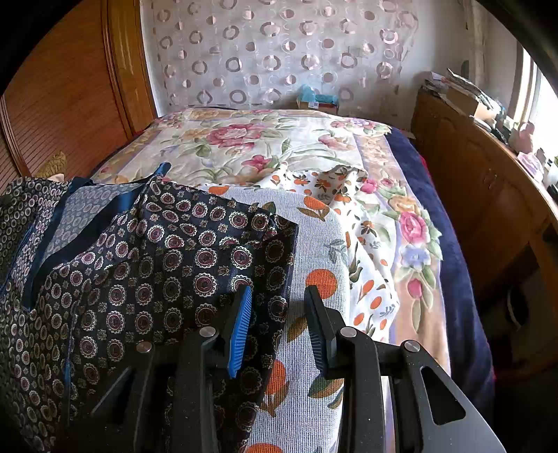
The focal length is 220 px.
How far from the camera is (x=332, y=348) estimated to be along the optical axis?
73mm

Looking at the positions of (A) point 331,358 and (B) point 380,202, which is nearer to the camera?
(A) point 331,358

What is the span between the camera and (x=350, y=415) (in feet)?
0.138

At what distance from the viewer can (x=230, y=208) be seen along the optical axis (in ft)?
0.550

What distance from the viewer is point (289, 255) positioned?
0.458ft

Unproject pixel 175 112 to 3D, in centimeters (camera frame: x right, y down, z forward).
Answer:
(-60.8, -75.1, 103.8)

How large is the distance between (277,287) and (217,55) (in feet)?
6.368

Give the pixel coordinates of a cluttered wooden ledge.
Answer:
(488,181)

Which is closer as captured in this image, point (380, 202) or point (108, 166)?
point (380, 202)

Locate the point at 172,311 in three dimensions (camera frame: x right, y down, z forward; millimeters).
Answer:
(-67, 46, 123)

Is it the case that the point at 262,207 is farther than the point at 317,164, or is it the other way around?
the point at 317,164

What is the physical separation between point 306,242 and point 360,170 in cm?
54.1

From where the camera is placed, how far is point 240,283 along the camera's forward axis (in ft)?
0.435

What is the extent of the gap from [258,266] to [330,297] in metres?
0.050

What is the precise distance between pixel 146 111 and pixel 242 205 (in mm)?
2170

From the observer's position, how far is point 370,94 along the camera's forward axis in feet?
4.431

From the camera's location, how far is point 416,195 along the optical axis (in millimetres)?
586

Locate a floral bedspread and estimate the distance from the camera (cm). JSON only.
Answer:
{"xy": [272, 146], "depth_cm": 72.9}

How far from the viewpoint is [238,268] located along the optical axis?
13.9 cm
